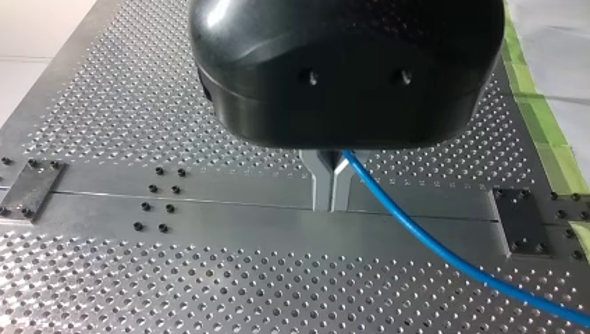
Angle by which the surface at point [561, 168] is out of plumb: 90°
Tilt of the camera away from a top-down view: 42°
